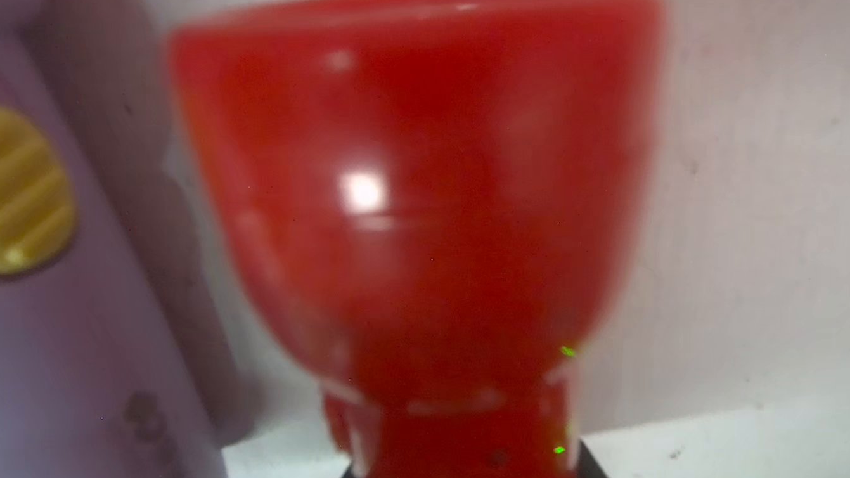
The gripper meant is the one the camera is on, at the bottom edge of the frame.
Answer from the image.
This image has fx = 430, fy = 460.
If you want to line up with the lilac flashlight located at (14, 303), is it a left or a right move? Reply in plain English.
Measured against the claw, the lilac flashlight located at (14, 303) lies left.
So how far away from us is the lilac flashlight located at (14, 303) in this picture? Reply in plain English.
The estimated depth of the lilac flashlight located at (14, 303) from the camera is 4.7 centimetres.
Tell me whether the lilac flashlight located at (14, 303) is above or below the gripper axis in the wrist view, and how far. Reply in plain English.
On the wrist cam picture, the lilac flashlight located at (14, 303) is away from where the fingers aim, vertically, by 5.9 centimetres up.
